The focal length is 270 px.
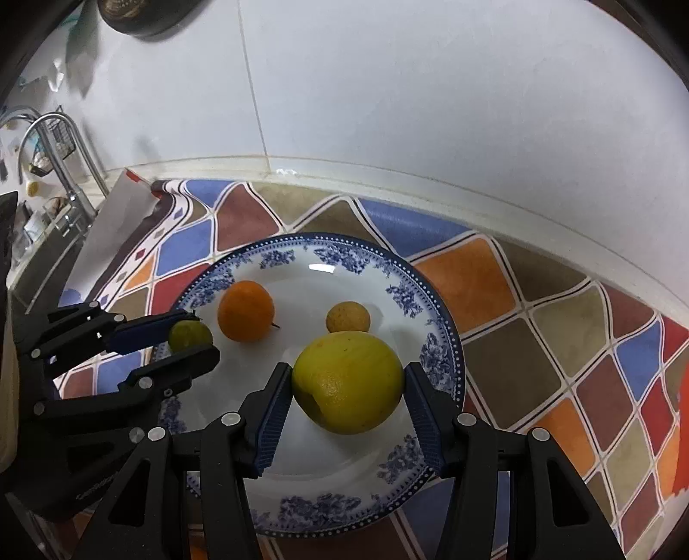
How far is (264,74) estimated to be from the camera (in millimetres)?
151

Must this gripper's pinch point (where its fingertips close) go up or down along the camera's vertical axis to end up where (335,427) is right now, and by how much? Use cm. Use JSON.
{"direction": "down", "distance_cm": 1.9}

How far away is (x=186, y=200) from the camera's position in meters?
0.272

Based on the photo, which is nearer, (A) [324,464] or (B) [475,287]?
(A) [324,464]

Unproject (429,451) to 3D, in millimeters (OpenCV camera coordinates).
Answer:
(27, 51, 74)

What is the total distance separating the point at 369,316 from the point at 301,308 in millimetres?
52

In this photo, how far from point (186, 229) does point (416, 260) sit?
0.842ft

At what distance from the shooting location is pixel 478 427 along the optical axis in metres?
0.069

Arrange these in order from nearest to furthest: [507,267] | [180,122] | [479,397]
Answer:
[479,397] < [507,267] < [180,122]

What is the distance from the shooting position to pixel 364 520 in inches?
3.98

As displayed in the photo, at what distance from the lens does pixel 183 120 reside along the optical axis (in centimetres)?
20.8

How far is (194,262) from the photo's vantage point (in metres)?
0.230

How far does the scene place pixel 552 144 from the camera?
0.115 m

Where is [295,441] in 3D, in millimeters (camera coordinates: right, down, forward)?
(-31, 85, 137)

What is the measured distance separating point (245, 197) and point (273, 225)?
0.041m

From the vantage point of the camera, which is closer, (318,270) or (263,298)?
(263,298)

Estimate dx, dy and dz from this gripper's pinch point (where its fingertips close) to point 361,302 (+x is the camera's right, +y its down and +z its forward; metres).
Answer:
(0.008, -0.032, 0.059)

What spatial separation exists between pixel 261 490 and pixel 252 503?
10 millimetres

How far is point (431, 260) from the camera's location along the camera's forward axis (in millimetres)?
195

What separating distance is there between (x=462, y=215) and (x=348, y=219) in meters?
0.090

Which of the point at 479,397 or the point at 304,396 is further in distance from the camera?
the point at 479,397

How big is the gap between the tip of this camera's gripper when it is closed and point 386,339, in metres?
0.049

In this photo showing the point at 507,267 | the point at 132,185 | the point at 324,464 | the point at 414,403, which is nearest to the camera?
the point at 414,403

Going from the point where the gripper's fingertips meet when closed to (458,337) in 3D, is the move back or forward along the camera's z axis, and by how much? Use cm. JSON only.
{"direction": "forward", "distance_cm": 2.9}

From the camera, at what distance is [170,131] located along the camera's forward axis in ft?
0.741

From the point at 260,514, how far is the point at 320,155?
10.34 inches

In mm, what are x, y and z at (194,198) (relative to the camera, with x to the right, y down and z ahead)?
(-182, -115, 261)
